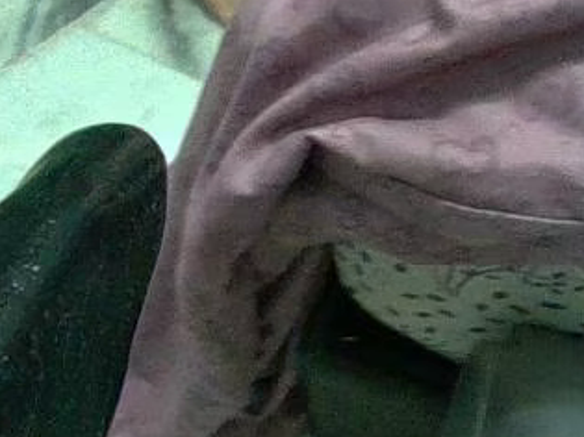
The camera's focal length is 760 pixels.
How far into the scene is the blanket seen at (538,39), counting from the camera? Roughly is fine.
Around 155 mm.
Please report the distance between the lens and the spot at pixel (115,232). Roughly is fine.
Its depth is about 84 mm.
Tell me the distance between the spot at pixel (464,43) and the blanket seen at (538,39). Roughly is fine.
It comes to 16 mm.
What distance separates the spot at pixel (403,174) from the camera? Roughly is fine.
About 172 mm from the camera.
